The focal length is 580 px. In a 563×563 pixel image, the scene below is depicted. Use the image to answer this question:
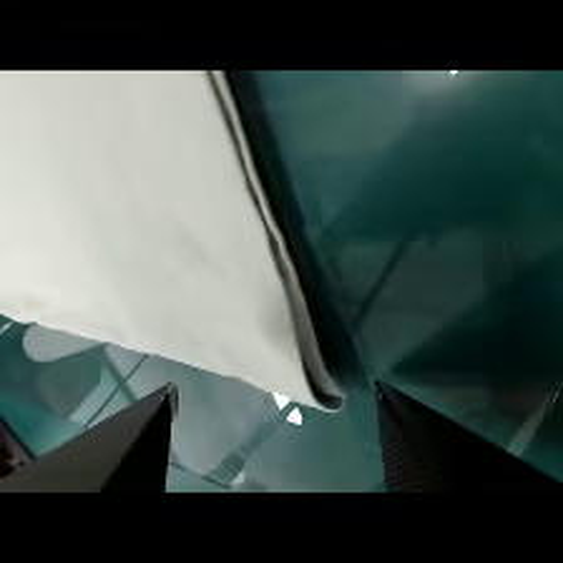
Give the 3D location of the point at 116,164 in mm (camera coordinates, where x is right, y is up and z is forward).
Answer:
(-39, 45, 176)

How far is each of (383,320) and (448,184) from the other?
47 millimetres

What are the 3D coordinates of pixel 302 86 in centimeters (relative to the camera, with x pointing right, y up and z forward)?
(1.2, 4.8, 12.3)

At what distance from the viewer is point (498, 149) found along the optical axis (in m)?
0.107

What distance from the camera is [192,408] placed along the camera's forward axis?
26.5 centimetres

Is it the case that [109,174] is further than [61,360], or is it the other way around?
[61,360]

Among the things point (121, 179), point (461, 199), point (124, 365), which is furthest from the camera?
point (124, 365)

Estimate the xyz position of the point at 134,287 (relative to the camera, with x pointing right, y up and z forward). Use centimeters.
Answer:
(-4.2, 1.0, 22.0)

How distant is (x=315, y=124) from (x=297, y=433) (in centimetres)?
13.0

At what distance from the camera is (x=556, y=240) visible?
11.3cm

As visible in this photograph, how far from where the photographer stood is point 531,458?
158 mm

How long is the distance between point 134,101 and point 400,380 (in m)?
0.107

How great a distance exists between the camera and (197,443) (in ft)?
0.950

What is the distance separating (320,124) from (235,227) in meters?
0.045

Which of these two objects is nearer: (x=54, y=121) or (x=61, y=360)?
(x=54, y=121)

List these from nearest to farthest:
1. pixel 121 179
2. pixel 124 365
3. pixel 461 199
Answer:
pixel 461 199 → pixel 121 179 → pixel 124 365

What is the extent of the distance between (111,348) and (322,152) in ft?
0.576

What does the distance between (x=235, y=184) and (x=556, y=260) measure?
0.255 feet

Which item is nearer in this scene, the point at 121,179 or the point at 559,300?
the point at 559,300

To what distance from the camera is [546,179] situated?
106 millimetres

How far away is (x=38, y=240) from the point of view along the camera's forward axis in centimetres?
24.1

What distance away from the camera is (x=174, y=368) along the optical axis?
0.249 metres

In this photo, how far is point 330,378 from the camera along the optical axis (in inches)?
7.30
